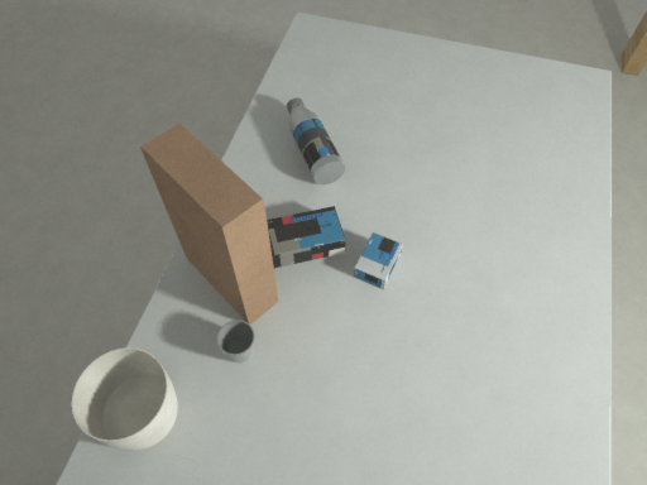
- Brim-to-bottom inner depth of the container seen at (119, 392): 80 mm
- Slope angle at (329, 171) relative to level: 89 deg
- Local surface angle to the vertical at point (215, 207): 89 deg
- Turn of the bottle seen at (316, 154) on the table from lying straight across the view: 68 deg
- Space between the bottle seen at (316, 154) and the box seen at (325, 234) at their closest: 68 mm
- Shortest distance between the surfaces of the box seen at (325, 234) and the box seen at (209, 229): 10 mm
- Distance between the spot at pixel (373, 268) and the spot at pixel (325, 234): 86 mm
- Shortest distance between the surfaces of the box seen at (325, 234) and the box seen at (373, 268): 28 mm
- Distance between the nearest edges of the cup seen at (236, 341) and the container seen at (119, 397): 69 mm
